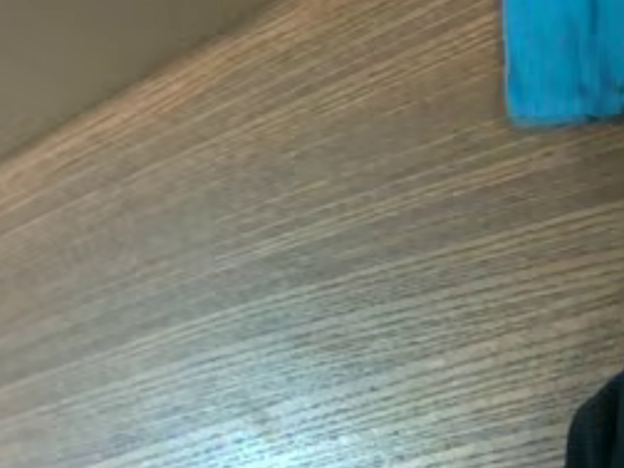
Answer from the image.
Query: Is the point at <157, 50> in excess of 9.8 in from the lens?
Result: Yes.
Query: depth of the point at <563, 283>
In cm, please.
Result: Approximately 22 cm.
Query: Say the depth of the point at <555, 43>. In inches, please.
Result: 9 in or so.
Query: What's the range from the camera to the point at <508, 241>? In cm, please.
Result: 23 cm.
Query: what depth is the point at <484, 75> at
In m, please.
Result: I'd say 0.24 m.
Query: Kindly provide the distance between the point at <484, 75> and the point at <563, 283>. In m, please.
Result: My estimate is 0.07 m.
